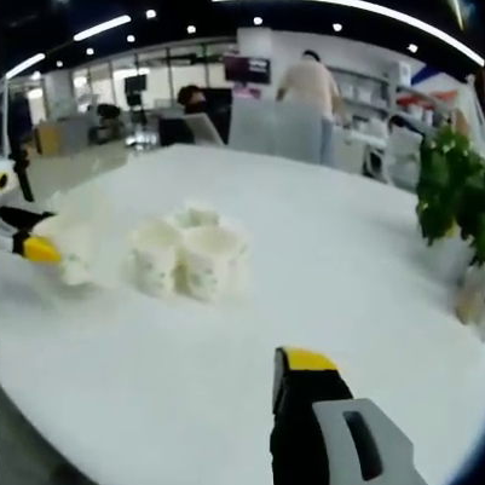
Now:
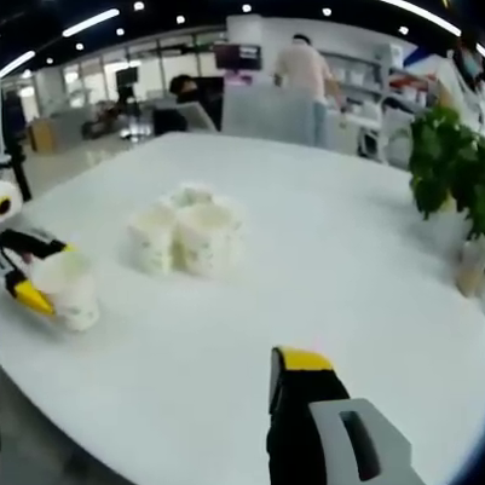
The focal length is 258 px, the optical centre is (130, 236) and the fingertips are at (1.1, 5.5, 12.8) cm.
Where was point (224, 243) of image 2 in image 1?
[228, 268]
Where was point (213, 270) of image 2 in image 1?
[216, 295]
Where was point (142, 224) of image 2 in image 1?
[145, 244]
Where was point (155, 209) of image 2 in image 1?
[159, 228]
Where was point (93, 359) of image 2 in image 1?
[90, 374]
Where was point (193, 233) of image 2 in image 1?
[197, 257]
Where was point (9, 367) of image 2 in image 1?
[0, 376]
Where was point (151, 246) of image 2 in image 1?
[154, 268]
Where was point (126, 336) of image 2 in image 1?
[125, 356]
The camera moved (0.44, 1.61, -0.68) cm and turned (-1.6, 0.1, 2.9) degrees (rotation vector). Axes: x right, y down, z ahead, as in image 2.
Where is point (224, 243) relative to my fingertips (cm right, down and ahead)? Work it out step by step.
Match in image 1: (228, 268)
Lens distortion: too large to triangulate
Estimated depth ≈ 33.0 cm
Right of the camera ≈ 12.6 cm
Down from the camera ≈ 0.9 cm
From the fingertips = (right, down, depth) - fingertips = (12.6, 0.9, 33.0) - (1.1, 5.5, 12.8) = (11.5, -4.6, 20.2) cm
Between the fingers? no
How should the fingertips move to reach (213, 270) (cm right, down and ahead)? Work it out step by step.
Match in image 1: (216, 295)
Lens distortion: too large to triangulate
Estimated depth ≈ 35.0 cm
Right of the camera ≈ 11.7 cm
Down from the camera ≈ 4.8 cm
From the fingertips = (right, down, depth) - fingertips = (11.7, 4.8, 35.0) - (1.1, 5.5, 12.8) = (10.6, -0.7, 22.2) cm
Between the fingers? no
